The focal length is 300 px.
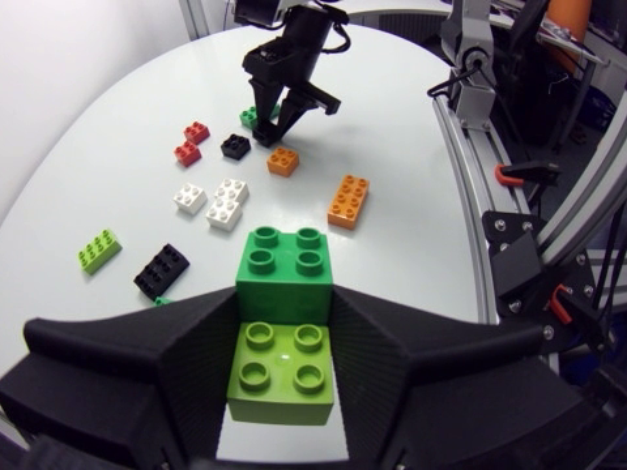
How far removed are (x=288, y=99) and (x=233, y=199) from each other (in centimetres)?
14.8

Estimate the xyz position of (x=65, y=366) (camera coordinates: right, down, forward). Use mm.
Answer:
(-39, 22, 32)

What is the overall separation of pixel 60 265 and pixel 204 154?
290 millimetres

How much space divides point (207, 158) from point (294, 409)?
16.23 inches

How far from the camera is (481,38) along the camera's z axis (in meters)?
0.28

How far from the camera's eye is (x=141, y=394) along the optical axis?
0.103 feet

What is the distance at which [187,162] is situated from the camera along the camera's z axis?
0.41m

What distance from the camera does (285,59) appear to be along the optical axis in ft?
0.98

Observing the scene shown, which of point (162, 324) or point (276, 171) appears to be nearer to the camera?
point (162, 324)

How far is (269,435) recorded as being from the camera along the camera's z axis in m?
0.22

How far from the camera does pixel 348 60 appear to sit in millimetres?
578

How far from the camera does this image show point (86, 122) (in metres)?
0.55

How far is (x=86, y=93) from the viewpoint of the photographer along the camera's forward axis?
60.6 centimetres

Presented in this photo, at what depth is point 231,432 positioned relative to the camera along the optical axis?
221 mm

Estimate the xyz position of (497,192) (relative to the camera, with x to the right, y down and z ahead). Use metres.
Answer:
(0.222, -0.046, 0.305)

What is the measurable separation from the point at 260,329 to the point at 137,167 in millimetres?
453

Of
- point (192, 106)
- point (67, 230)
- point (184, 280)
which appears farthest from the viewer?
point (192, 106)

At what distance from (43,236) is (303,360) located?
530 millimetres

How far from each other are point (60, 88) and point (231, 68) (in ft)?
1.62

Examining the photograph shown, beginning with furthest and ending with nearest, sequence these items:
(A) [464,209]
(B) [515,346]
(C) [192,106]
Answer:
1. (C) [192,106]
2. (A) [464,209]
3. (B) [515,346]

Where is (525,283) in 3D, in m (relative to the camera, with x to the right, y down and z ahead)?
(0.185, 0.045, 0.206)

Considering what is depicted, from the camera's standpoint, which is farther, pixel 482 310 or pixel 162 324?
pixel 482 310

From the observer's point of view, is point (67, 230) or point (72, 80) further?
point (72, 80)
